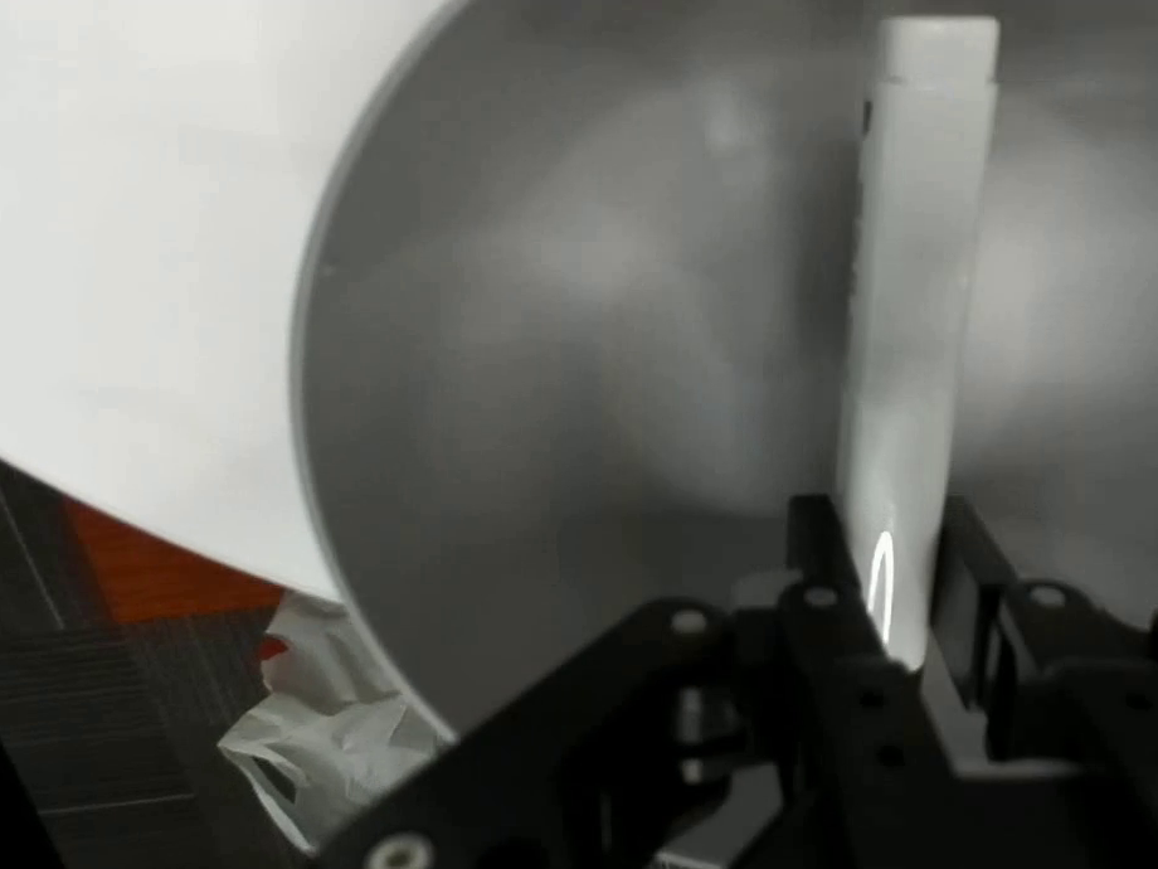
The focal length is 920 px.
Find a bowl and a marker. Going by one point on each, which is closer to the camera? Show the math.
Bowl: at (500, 391), depth ≈ 17.3 cm
Marker: at (918, 277), depth ≈ 14.0 cm
Depths: 14.0 < 17.3
Answer: marker
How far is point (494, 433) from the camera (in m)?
0.172
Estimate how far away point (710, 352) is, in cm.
19.8
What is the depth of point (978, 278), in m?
0.195
